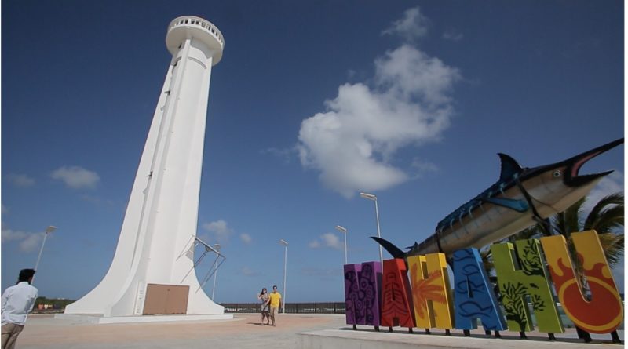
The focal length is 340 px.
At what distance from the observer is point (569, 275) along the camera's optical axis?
713 cm

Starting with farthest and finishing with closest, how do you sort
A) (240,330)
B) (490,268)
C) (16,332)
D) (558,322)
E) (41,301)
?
1. (41,301)
2. (490,268)
3. (240,330)
4. (558,322)
5. (16,332)

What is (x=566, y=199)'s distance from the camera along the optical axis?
8281 millimetres

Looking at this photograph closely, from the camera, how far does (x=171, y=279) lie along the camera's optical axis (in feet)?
82.0

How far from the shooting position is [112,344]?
420 inches

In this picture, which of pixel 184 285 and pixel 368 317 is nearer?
pixel 368 317

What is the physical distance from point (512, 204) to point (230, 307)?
4187 centimetres

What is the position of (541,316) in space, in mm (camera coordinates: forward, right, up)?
(7391, 4944, -3091)

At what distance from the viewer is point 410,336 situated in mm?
9164

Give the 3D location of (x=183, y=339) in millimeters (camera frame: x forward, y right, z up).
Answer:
(11875, -4569, -5790)

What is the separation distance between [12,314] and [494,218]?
35.8ft

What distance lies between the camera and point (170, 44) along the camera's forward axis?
3416 cm

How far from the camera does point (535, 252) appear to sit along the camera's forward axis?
775 cm

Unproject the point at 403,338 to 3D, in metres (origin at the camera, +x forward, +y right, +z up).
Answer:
(8.56, 2.27, -4.14)

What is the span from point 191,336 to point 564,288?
12281mm

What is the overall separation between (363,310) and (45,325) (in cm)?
1678

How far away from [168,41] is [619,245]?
122 ft

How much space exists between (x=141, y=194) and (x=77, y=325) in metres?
12.4

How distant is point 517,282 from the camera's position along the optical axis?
789cm

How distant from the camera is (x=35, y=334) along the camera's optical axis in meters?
13.3

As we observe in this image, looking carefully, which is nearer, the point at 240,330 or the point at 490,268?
the point at 240,330

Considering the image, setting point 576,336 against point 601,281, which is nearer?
point 601,281

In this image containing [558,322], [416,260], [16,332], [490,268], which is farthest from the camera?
[490,268]
